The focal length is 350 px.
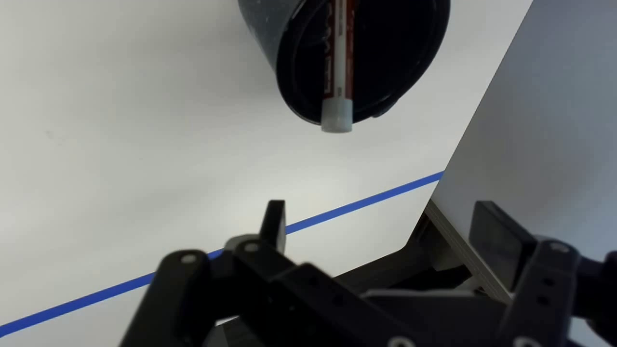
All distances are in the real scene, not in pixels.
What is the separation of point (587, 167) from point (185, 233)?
107.4cm

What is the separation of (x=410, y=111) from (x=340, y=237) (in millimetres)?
265

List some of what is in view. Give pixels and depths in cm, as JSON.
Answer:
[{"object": "marker", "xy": [339, 72], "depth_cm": 20.0}]

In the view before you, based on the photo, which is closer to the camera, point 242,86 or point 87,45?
point 87,45

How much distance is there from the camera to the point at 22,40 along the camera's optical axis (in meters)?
0.203

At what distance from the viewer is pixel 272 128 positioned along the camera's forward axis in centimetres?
33.7

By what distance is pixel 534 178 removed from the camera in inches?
44.29

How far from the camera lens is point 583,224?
3.402ft

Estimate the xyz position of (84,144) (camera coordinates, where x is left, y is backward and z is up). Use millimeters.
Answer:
(171, -267, 23)

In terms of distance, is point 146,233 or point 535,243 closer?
point 535,243

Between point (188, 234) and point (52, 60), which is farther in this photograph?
point (188, 234)

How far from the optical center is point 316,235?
54.5 cm

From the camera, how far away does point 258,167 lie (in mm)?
372

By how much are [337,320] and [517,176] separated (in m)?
1.297

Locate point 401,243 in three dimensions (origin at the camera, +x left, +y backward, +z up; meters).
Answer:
(-0.190, -0.737, -0.143)

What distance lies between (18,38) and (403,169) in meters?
0.426

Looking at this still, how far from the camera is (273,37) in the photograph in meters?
0.177

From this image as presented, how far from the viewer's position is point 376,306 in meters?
0.080
